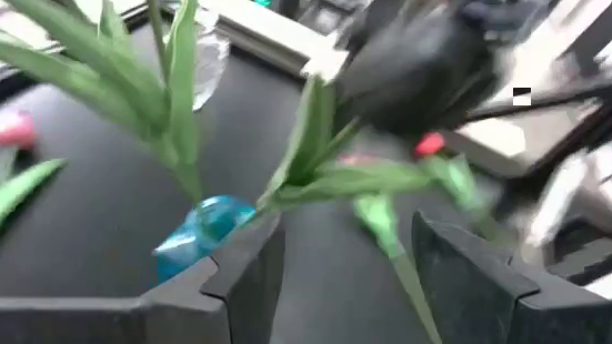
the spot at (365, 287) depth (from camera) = 43 centimetres
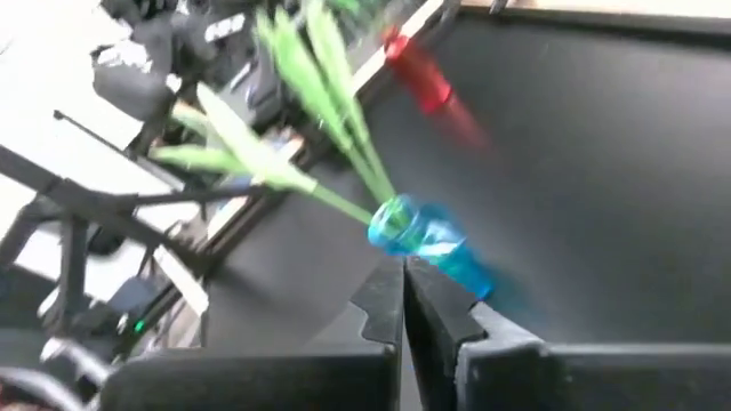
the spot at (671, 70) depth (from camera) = 36 centimetres
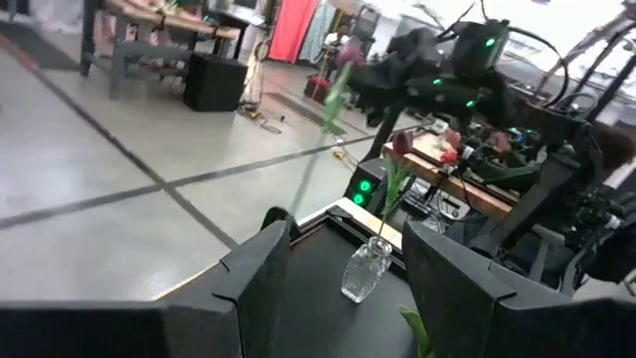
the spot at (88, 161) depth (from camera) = 210 centimetres
